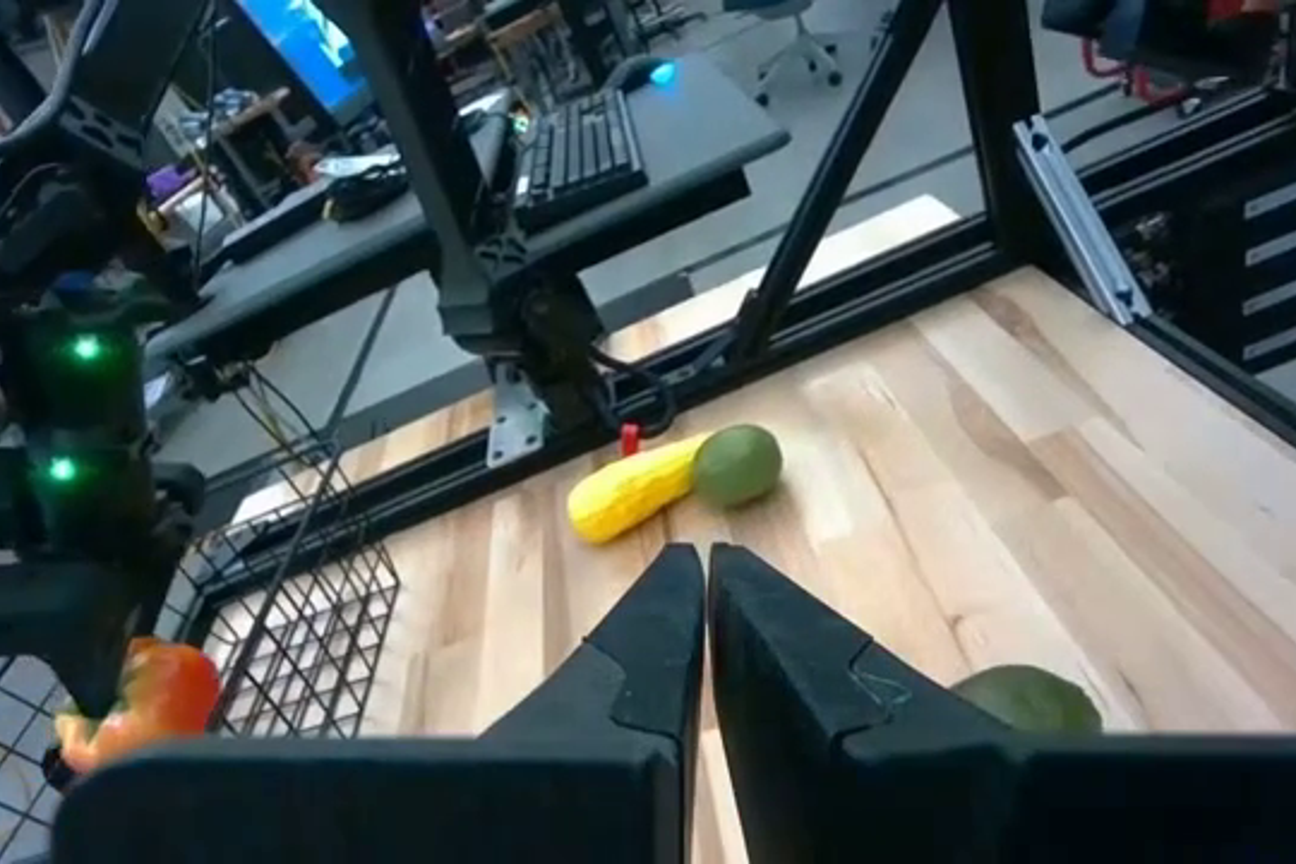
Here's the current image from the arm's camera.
Operator: If someone behind the camera can't find the yellow corn cob, should I say check to the right or left of the pepper at pixel x=171, y=680?
Robot: right
Operator: Counting objects from the left edge of the photo, would the yellow corn cob be counted before the pepper at pixel x=171, y=680?
Robot: no
